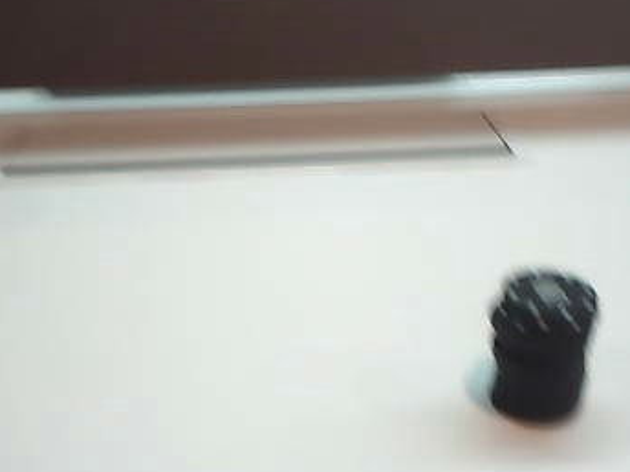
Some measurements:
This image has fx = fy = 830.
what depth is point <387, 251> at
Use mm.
In camera coordinates, point <387, 251> has a depth of 486mm.
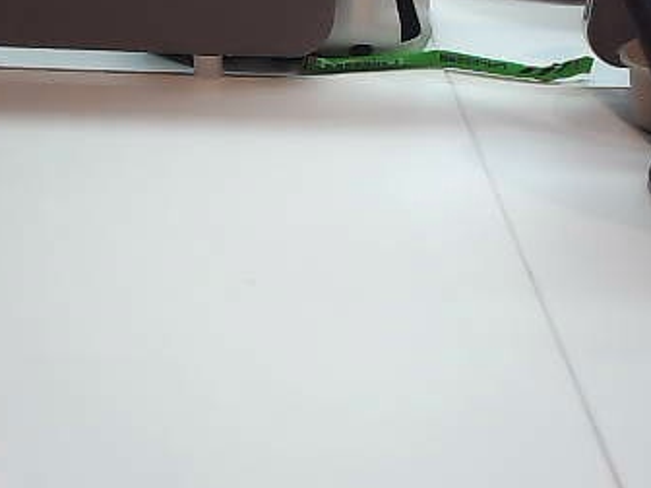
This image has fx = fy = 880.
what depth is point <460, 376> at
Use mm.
In camera coordinates, point <460, 376> has a depth of 389mm.
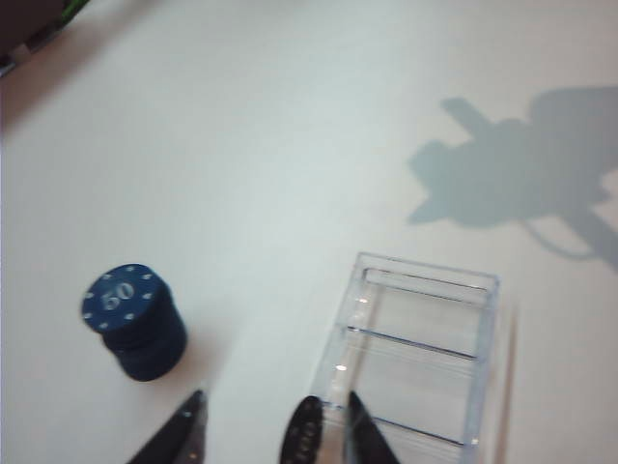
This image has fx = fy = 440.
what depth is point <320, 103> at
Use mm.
In camera coordinates, point <320, 103> has a depth of 391mm.
